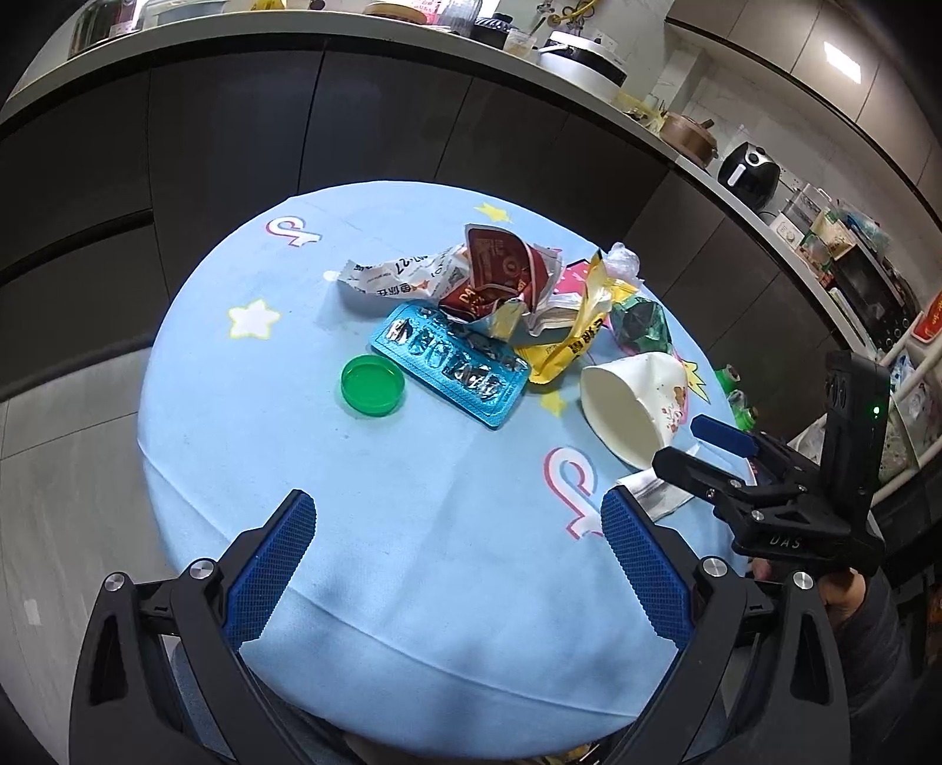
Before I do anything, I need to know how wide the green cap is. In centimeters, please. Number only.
3.8
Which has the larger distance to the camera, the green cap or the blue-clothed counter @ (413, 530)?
green cap
